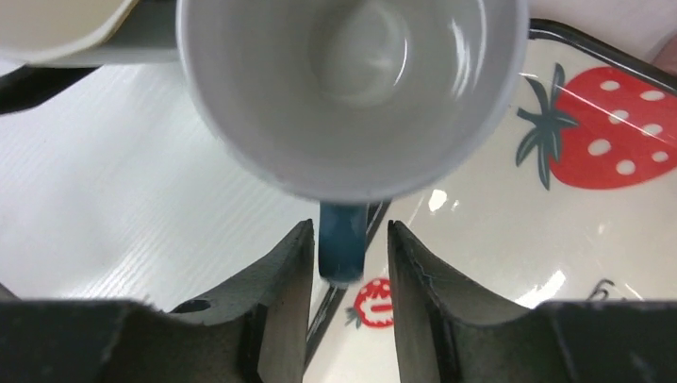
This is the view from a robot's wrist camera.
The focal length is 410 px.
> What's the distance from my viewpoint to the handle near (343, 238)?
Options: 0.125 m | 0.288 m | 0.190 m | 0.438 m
0.125 m
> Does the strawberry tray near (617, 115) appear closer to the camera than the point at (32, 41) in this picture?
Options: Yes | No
No
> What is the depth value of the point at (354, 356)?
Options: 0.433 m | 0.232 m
0.232 m
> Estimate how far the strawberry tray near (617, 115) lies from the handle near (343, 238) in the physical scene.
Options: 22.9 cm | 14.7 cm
14.7 cm
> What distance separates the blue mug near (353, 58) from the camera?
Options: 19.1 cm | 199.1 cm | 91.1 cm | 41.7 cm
19.1 cm
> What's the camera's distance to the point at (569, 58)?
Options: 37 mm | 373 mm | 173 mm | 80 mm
173 mm
